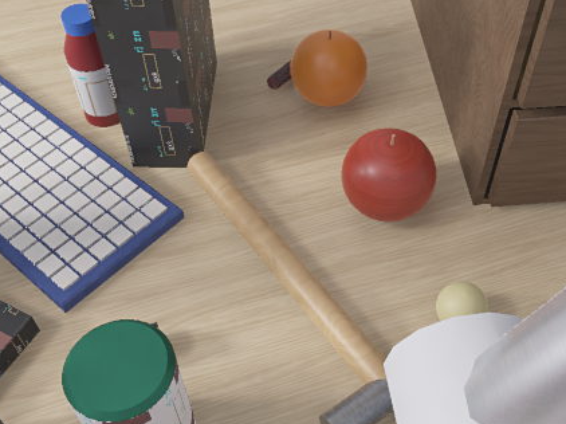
Pixel x=549, y=140 and the bottle at x=87, y=67 are 16.0 in apart.
The range from the camera to the can at x=132, y=401 is 16.3 in.
Relative to the camera, the bottle at x=87, y=67 sits at a depth of 26.4 in.
Checking pixel x=428, y=97 against pixel x=91, y=270, the one with less depth is pixel x=91, y=270.
